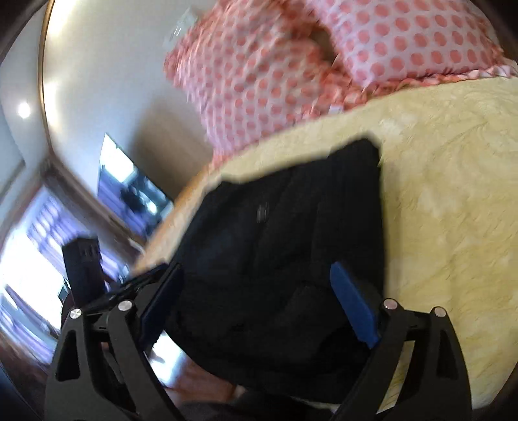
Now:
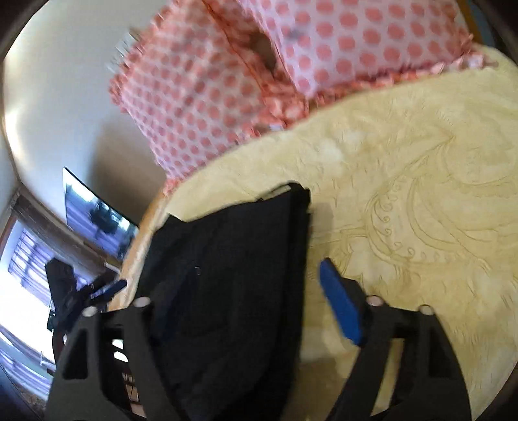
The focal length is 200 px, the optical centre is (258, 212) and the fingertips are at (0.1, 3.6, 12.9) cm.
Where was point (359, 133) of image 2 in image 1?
[414, 114]
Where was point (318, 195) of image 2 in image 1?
[383, 155]
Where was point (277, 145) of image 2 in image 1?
[338, 122]
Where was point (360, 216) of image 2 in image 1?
[422, 170]
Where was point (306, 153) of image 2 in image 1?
[367, 127]
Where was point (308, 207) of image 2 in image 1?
[378, 162]
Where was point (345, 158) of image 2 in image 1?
[403, 130]
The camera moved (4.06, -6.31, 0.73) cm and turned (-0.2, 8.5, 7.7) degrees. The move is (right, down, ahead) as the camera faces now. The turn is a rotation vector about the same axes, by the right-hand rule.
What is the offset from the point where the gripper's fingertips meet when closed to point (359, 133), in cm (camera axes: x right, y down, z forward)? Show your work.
Same point in image 1: (414, 114)
Lens distortion: too large to triangulate
Estimated depth: about 20.7 cm
Right of the camera: about 12.2 cm
Down from the camera: about -9.6 cm
Offset = (right, down, depth) - fingertips = (12.2, -9.6, 20.7) - (0.1, 3.6, 12.9) = (12.1, -13.2, 7.8) cm
Between the fingers? no
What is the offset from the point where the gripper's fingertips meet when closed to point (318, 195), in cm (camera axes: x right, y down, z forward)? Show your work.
Same point in image 1: (383, 155)
Lens distortion: too large to triangulate
Estimated depth: about 19.6 cm
Right of the camera: about 6.1 cm
Down from the camera: about -1.7 cm
Offset = (right, down, depth) - fingertips = (6.1, -1.7, 19.6) - (0.1, 3.6, 12.9) = (6.0, -5.3, 6.7) cm
Between the fingers? no
